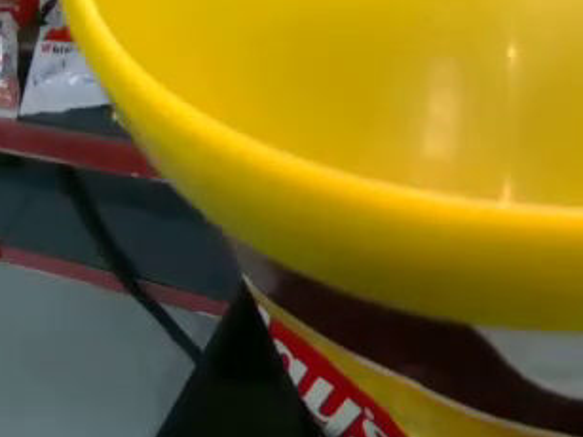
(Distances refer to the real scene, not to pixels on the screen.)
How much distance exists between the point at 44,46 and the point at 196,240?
0.43 metres

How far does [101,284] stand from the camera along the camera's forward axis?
1.13 meters

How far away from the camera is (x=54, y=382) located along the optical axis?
1186mm

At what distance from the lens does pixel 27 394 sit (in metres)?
1.20

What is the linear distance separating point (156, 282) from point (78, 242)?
0.18 meters

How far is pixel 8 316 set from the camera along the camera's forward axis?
1266 millimetres

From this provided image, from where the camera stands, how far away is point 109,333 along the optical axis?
1185mm

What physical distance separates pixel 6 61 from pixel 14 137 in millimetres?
86

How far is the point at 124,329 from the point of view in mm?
1177

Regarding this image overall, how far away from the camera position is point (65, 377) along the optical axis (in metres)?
1.18

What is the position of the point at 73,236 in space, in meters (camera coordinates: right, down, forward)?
(-0.382, 0.032, 1.174)

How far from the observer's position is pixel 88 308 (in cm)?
121.8

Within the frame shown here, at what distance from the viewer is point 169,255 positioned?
1.10 metres

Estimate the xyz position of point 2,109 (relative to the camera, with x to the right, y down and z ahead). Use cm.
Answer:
(-32.3, -12.4, 76.1)

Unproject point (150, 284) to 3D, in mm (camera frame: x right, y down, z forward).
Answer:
(-231, 110, 1089)
